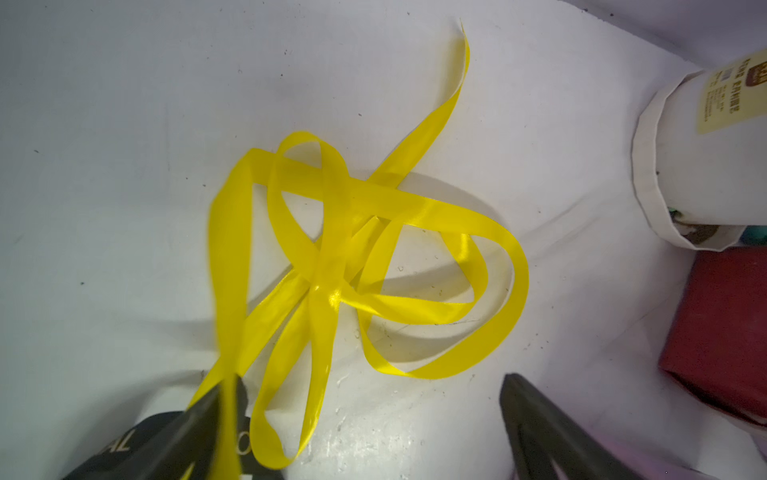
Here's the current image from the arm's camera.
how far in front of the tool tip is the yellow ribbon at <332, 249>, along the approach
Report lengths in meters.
Roughly 0.096 m.

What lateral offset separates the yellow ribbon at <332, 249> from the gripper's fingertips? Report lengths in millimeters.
Should be 30 mm to the left.

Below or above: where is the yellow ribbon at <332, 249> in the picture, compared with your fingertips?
In the picture, the yellow ribbon at <332, 249> is above the fingertips.

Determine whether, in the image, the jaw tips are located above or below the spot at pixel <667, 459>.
The jaw tips appear above the spot at pixel <667, 459> in the image.

